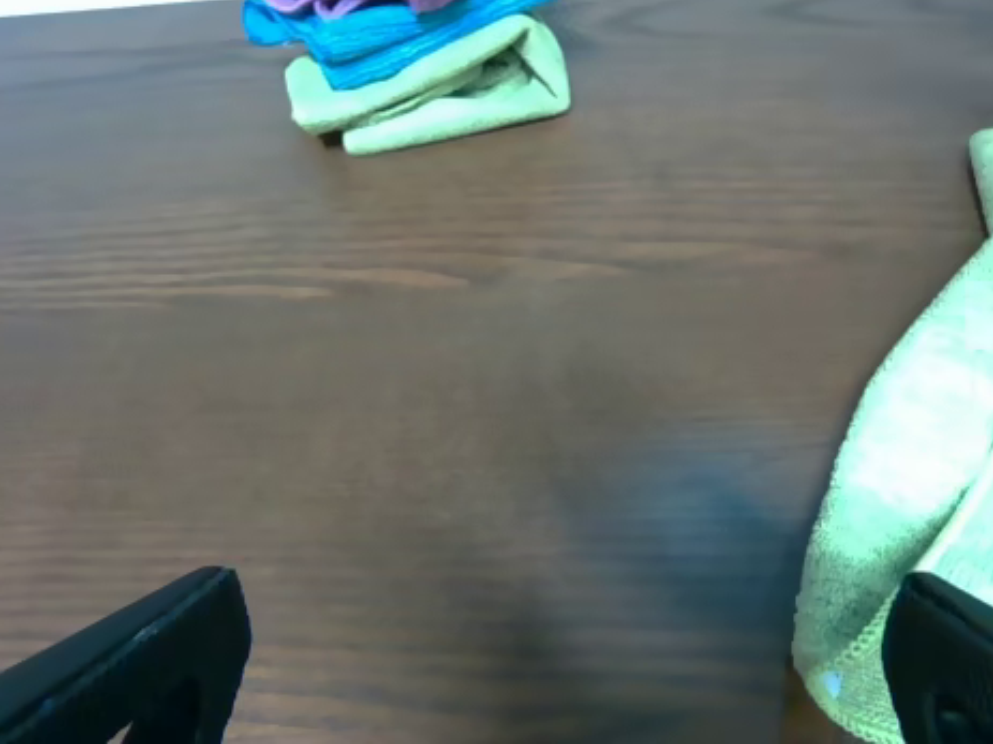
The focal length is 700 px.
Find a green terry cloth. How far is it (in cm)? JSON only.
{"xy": [483, 86], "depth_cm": 39.1}
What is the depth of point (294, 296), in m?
0.319
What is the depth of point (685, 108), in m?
0.400
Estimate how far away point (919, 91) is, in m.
0.396
